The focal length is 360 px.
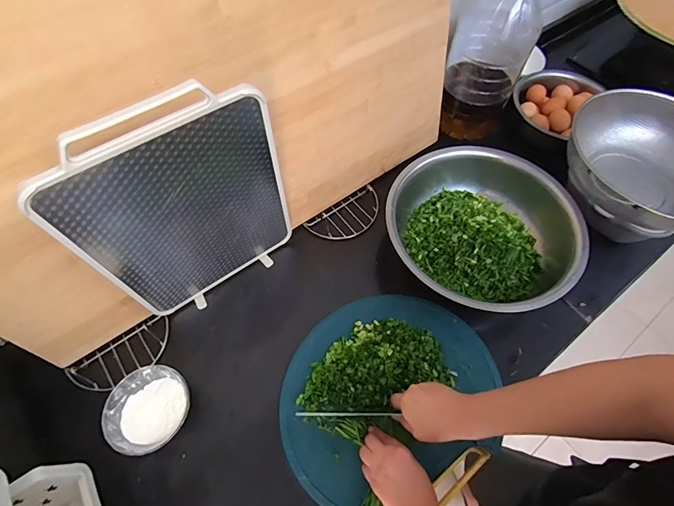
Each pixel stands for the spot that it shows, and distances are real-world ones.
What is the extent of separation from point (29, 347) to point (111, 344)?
114 mm

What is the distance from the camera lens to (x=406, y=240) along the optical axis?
0.715 m

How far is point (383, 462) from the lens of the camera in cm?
46.5

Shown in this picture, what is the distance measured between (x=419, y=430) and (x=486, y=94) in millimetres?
691

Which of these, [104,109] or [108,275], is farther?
[108,275]

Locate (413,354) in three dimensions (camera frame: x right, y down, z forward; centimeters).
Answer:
(12.5, 16.6, 58.6)

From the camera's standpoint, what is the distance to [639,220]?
60.9 centimetres

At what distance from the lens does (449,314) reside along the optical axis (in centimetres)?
65.2

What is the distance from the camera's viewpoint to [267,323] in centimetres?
70.0

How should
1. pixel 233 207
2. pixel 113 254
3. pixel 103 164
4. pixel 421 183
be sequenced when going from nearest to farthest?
pixel 103 164 < pixel 113 254 < pixel 233 207 < pixel 421 183

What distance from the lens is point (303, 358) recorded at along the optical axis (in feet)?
2.008

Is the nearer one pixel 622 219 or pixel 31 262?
pixel 31 262

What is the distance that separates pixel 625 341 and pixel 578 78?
1.562 meters

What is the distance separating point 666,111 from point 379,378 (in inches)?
29.26

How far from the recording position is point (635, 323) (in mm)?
1805

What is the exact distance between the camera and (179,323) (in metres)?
0.642

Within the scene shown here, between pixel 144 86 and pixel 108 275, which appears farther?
pixel 108 275

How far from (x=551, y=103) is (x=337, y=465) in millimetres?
892

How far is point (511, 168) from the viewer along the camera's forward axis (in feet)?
2.362

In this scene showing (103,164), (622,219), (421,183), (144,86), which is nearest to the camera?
(103,164)

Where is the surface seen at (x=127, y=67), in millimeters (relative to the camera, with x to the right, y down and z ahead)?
(-239, -212, 411)

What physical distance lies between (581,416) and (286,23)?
23.07 inches

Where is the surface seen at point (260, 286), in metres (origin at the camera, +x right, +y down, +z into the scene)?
(-0.152, 0.066, 0.712)
